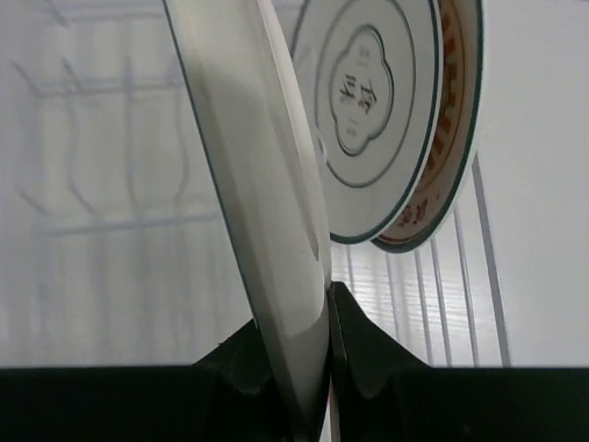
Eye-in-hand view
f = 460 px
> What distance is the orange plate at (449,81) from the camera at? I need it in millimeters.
Roughly 200 mm from the viewpoint.
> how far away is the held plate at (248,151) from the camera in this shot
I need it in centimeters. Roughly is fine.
The held plate at (248,151) sits about 7 cm away.
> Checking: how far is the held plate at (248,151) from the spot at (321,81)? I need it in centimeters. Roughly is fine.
That's roughly 26 cm.
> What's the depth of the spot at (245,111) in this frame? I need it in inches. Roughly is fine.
3 in.
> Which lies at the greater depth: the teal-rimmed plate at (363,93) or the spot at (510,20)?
I think the spot at (510,20).
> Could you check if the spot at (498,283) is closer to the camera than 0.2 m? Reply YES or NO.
NO.
